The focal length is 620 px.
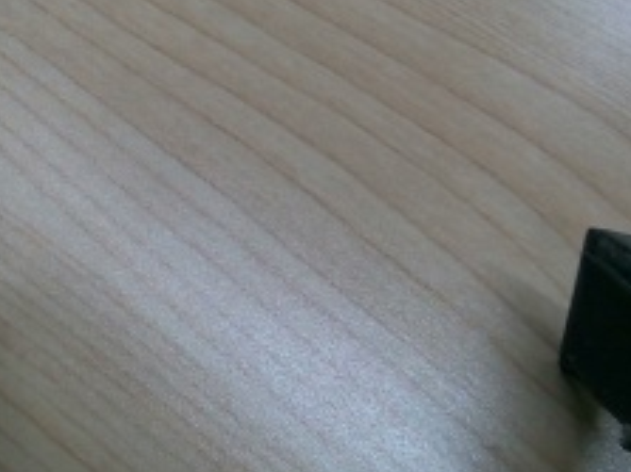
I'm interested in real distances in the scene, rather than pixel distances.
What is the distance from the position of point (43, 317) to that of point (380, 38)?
86mm

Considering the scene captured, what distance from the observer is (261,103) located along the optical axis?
119mm

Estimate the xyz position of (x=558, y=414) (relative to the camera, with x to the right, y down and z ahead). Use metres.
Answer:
(0.036, 0.027, 0.103)

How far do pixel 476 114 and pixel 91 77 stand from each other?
75 mm

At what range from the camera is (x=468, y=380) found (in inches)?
4.04

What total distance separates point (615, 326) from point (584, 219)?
4.0 cm

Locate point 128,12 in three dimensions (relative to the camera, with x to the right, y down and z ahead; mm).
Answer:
(-39, -47, 123)

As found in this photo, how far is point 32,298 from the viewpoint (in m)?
0.10

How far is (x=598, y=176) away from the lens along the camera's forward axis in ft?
0.40

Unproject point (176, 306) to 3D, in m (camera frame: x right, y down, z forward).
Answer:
(-0.023, 0.012, 0.100)

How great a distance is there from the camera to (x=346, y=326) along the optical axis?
0.10 meters

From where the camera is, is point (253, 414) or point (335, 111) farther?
point (335, 111)

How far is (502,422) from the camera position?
101mm

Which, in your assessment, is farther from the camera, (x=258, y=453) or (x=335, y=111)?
(x=335, y=111)

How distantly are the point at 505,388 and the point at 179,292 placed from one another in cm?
5.3

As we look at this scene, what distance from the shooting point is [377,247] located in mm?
110

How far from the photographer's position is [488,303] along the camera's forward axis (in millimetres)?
109

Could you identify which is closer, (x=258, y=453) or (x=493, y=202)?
(x=258, y=453)

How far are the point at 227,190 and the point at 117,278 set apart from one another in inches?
0.99

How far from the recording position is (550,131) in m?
0.12

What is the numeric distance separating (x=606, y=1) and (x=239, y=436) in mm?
119
